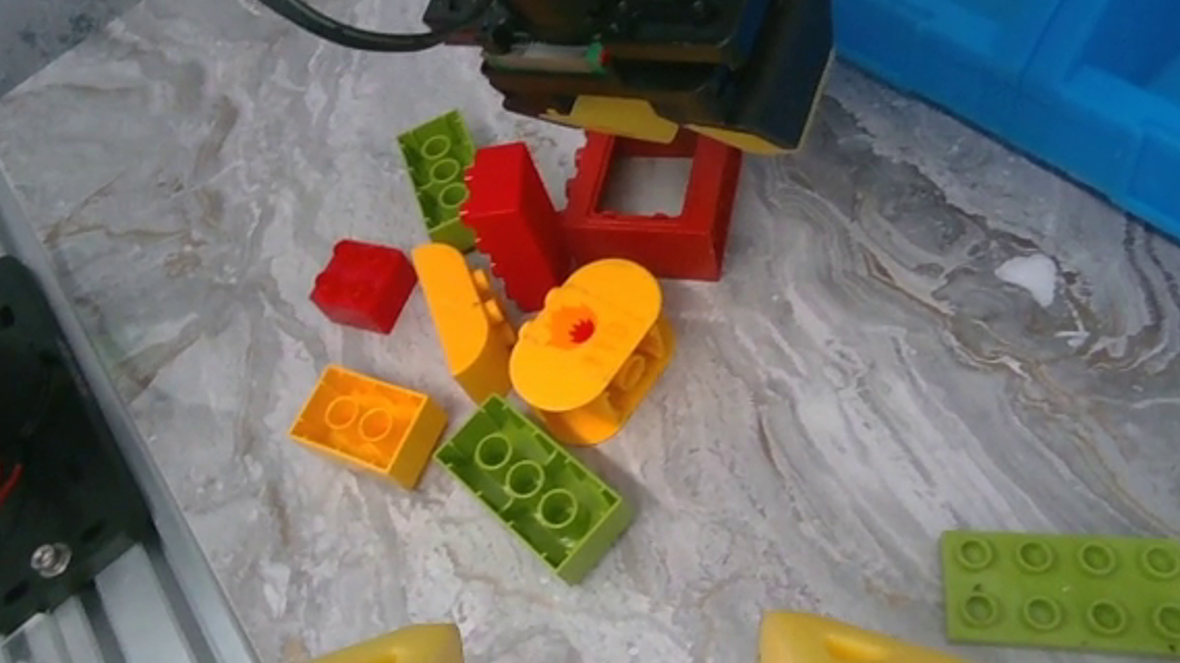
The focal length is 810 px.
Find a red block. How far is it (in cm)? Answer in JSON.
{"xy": [363, 286], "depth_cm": 32.7}
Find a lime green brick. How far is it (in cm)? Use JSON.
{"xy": [438, 150], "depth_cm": 36.4}
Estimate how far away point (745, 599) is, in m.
0.255
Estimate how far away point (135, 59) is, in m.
0.490
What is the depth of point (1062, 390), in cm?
26.3
